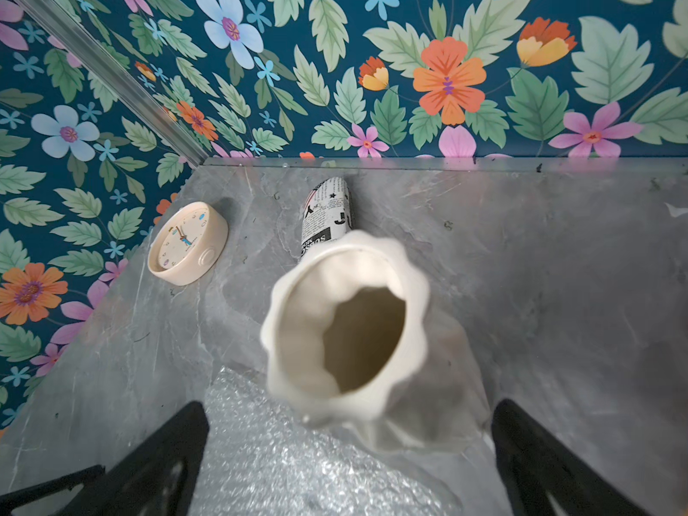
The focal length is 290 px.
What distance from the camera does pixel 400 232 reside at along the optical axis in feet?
1.041

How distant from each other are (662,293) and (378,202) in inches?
9.82

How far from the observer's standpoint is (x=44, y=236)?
52.5 cm

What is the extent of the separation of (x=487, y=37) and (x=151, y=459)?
0.317 metres

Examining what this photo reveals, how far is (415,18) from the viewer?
0.247 meters

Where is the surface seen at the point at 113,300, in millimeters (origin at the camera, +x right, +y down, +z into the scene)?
(-414, 71, 513)

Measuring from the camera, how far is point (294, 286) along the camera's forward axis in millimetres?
91

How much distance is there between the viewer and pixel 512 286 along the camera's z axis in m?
0.240

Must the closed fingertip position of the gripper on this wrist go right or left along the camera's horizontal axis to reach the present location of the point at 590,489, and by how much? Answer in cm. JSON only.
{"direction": "right", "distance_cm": 5.2}

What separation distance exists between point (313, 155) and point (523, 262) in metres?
0.335

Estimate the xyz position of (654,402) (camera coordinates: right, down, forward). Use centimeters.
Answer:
(18.4, 8.0, 17.6)

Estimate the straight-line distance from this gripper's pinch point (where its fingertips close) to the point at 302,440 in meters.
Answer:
0.187

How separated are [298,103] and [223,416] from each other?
368mm

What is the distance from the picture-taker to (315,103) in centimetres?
37.9

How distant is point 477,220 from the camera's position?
285mm

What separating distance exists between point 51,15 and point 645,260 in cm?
84.3

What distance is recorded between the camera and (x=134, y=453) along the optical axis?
0.257ft

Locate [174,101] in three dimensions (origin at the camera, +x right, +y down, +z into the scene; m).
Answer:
(-0.322, -0.279, 0.538)

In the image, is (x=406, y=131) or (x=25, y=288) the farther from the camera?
(x=25, y=288)

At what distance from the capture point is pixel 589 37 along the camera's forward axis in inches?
8.14

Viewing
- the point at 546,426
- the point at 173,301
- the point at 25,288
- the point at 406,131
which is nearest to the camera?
the point at 546,426

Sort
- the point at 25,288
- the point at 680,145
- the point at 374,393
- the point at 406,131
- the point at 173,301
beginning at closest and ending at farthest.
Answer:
the point at 374,393 → the point at 680,145 → the point at 406,131 → the point at 173,301 → the point at 25,288

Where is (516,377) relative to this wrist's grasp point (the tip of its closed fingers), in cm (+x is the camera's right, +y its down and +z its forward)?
(12.4, 3.1, 11.4)

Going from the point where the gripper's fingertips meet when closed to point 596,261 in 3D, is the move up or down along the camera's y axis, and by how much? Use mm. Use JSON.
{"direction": "up", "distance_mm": 46}

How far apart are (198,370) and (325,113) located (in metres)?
0.344

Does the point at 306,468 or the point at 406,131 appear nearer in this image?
the point at 306,468

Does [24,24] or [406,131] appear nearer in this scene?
[406,131]
